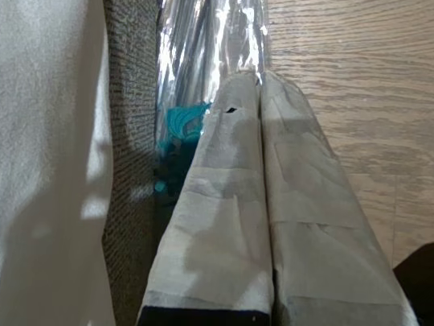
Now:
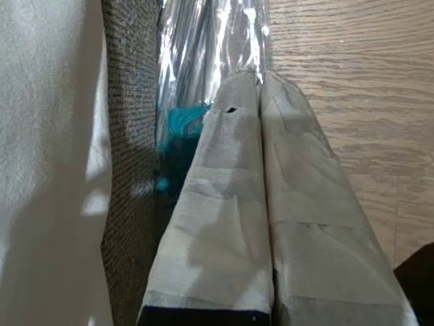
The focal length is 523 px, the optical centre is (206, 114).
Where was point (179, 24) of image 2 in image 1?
[178, 23]
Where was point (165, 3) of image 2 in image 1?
[164, 3]
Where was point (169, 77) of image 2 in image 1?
[169, 76]
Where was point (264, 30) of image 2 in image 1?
[263, 30]
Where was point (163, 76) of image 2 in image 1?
[162, 75]
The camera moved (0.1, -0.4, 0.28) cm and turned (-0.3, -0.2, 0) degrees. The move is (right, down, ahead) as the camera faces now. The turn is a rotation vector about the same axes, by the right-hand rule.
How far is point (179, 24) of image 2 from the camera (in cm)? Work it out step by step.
Match in image 1: (178, 23)
Lens distortion: small
Corrected for the turn = (178, 23) rotated by (0.3, 0.2, 0) degrees = (180, 20)
Disparity in y = 20 − 24 = -4 px, too small to triangulate
Depth by eye ≈ 51.9 cm
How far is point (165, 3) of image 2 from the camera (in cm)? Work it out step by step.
Match in image 1: (164, 3)
Lens distortion: small
Corrected for the turn = (164, 3) rotated by (0.3, 0.2, 0) degrees = (166, 0)
Disparity in y = 0 − 3 = -3 px, too small to triangulate
Depth by eye ≈ 52.2 cm
